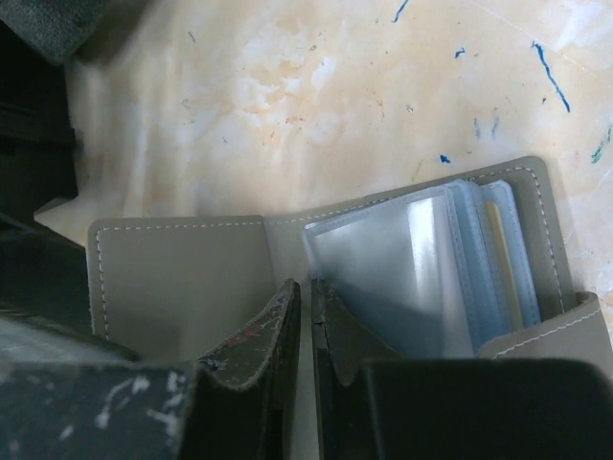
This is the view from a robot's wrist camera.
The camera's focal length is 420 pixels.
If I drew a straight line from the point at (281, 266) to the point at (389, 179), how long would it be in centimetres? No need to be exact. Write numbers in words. Five centimetres
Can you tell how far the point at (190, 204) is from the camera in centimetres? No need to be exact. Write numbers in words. Nineteen centimetres
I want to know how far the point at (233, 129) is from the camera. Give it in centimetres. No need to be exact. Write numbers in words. Eighteen centimetres
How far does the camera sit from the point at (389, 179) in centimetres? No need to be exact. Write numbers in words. Fifteen centimetres
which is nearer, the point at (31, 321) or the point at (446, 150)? The point at (31, 321)
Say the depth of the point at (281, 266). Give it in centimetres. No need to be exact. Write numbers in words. Sixteen centimetres
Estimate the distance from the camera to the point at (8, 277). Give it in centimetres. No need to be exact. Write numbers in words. Fifteen centimetres
